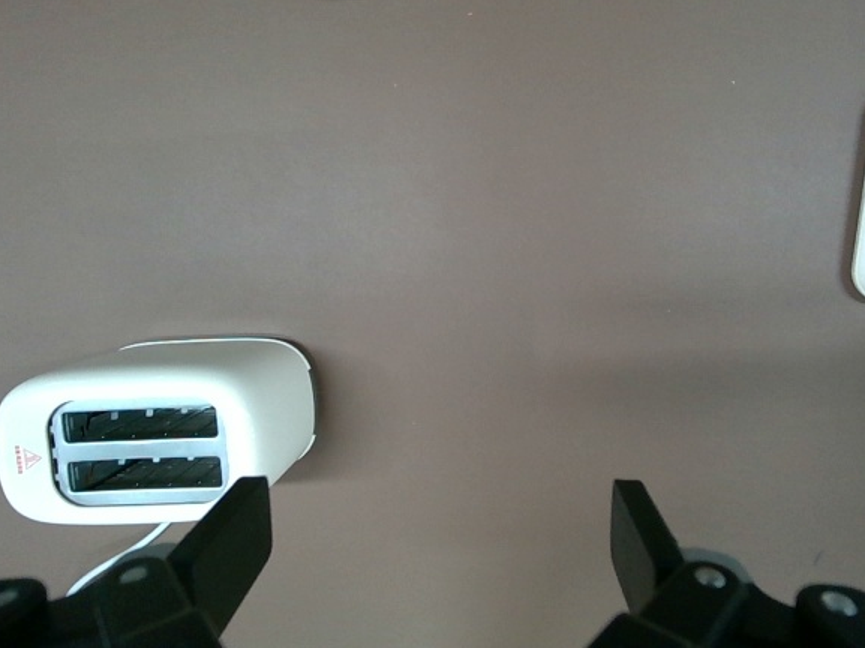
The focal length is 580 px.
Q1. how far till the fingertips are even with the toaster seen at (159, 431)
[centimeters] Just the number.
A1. 31.2

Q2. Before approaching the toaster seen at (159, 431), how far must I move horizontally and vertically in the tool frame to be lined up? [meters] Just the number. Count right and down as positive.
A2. (-0.256, 0.080)

